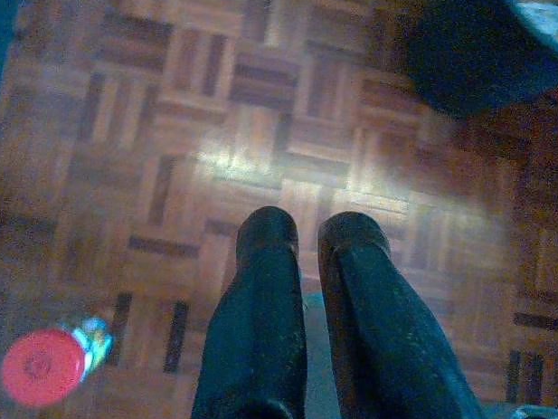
The distance from the camera to the red round cap at 42,366 is 19.1 inches.
When point 53,201 and point 80,377 are compared by camera distance, the farther is point 53,201.
The range from the camera to point 41,220 is 23.9 inches.
Point 81,376 has a depth from the camera of 19.9 inches.
Measured in 3D, the distance from the red round cap at 42,366 to point 41,220 is 9.5 inches.
Taking point 411,292 as the reference, point 13,411 is farther away by 20.2 inches.
